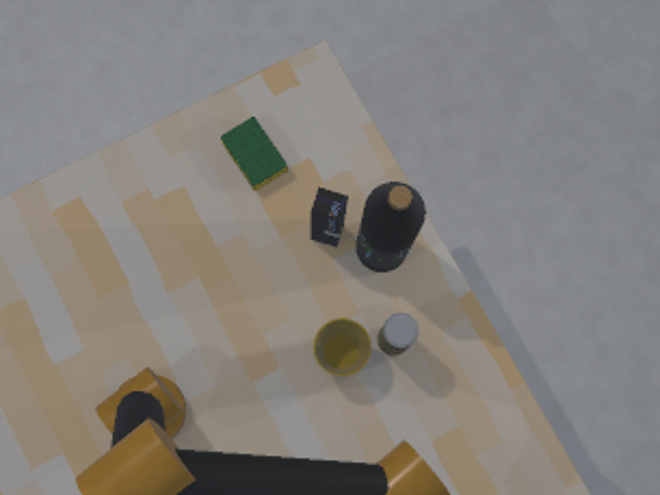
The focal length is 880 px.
How far does the camera sit from the box at (327,217)? In metres, please. Answer in JSON. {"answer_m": 1.29}
Which object lies further away from the lens, the bottle at (390,225) or the sponge at (254,154)? Answer in JSON. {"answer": "sponge"}
Please report the distance between the lens and the cup at (342,346). In metres, please. Answer in JSON. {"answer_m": 1.43}
Distance between the box at (327,217) and the bottle at (390,225) please
In metres, please. Answer in JSON. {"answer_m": 0.12}
Please estimate how far the cup at (342,346) lies from the sponge at (254,154). In metres, please. Answer in JSON. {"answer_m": 0.35}
4.2m: is pixel (572,435) farther than that from the camera? Answer in JSON. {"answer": false}
depth from camera for pixel (496,292)
In metres, please. Answer in JSON. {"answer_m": 2.30}
What's the distance from my viewpoint to pixel (172,431)? In metres, please. Answer in JSON. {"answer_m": 1.36}
